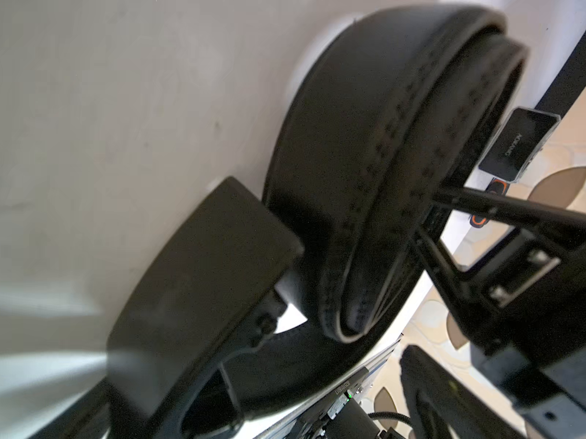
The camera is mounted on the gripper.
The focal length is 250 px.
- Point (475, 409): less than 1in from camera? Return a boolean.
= false
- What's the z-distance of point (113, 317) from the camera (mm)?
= 75
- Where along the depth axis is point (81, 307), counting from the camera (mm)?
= 67
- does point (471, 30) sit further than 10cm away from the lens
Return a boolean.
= false
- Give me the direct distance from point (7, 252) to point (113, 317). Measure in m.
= 0.034
